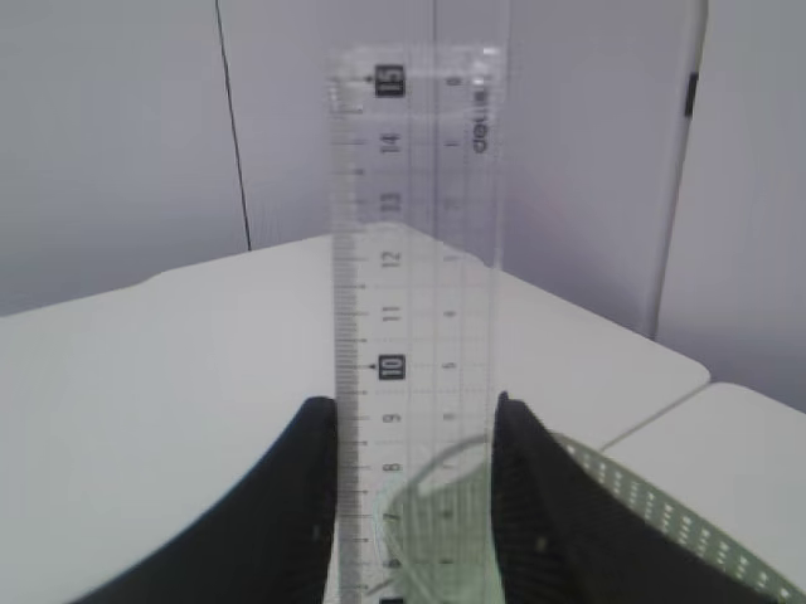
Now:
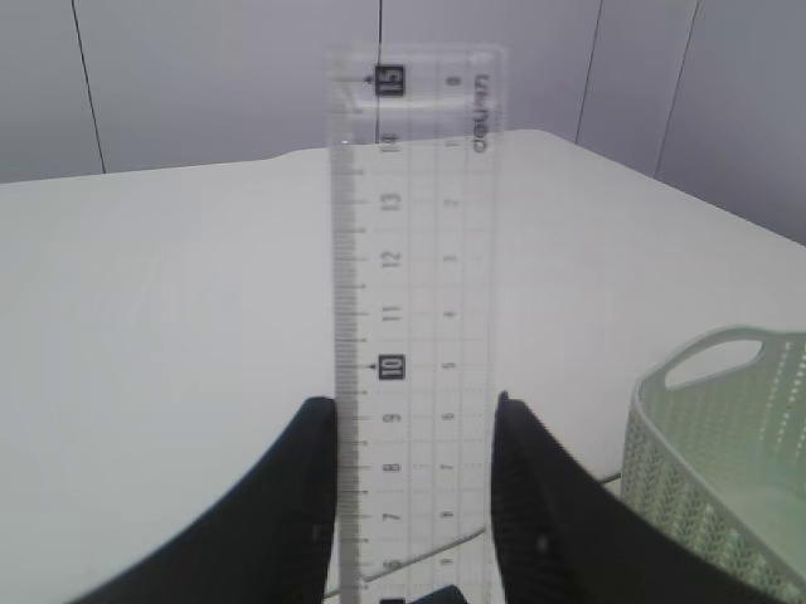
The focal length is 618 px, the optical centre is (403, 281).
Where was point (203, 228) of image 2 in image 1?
[71, 371]
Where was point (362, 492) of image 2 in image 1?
moved
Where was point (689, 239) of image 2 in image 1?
[506, 324]
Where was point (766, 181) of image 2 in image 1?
[573, 260]
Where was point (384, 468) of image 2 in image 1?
moved
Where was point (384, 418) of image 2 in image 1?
moved
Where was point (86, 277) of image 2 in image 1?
out of view
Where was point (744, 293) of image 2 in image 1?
[542, 371]
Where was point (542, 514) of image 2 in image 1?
on the gripper
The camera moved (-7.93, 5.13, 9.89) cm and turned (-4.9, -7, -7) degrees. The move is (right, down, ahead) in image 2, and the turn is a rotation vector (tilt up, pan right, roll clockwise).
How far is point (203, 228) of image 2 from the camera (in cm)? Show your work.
Same point in image 1: (71, 371)
Lens distortion: small
Without the rotation = (71, 371) rotated by (4.9, 7, 7) degrees = (160, 280)
Disparity in y = 280 - 228 = 52 px
Pixels from centre = 280 - 281 = -1 px
Depth = (focal length · move down - pixels from centre · move ahead) / disparity = (618 · 5.13 - (-1) · 9.89) / 52 = (3170.34 - (-9.89)) / 52 = 3180.23 / 52 = 61.2 cm
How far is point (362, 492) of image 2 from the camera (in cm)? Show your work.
Same point in image 1: it moved, so can't triangulate
Depth by eye ≈ 11.8 cm
